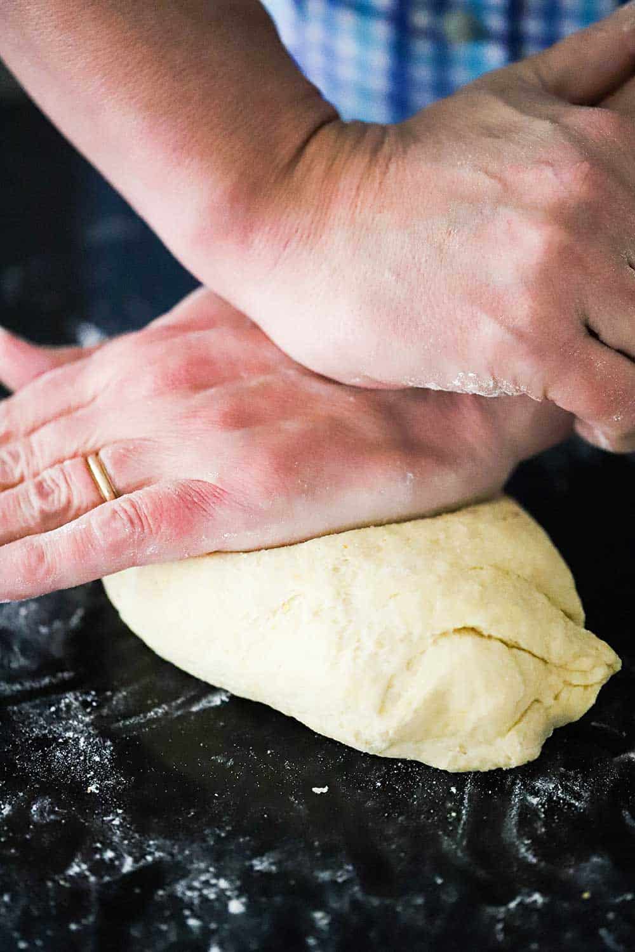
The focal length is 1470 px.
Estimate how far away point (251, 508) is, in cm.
49.3
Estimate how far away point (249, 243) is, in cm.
50.6
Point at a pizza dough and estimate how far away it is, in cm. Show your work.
Pixel: (390, 635)
Opposite edges: (112, 601), (619, 662)
Size in the image = √((619 - 112)² + (662 - 601)²) = 511 px
True size ≈ 17.0 cm
Distance = focal length · true size / size in the image = 1470 · 17.0 / 511 = 48.9 cm
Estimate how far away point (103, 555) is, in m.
0.48
